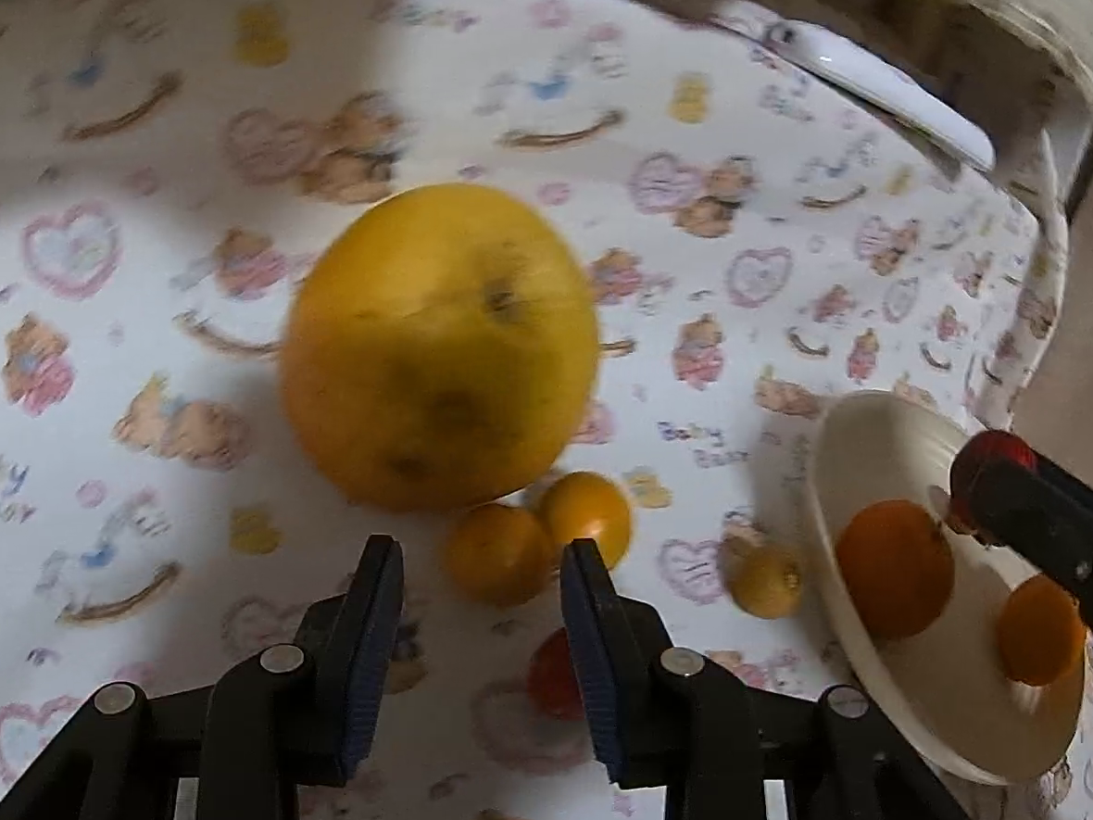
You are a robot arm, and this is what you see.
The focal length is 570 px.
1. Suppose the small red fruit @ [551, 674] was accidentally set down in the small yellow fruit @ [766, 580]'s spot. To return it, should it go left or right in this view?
Left.
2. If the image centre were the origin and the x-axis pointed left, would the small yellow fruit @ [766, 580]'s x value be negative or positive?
Negative.
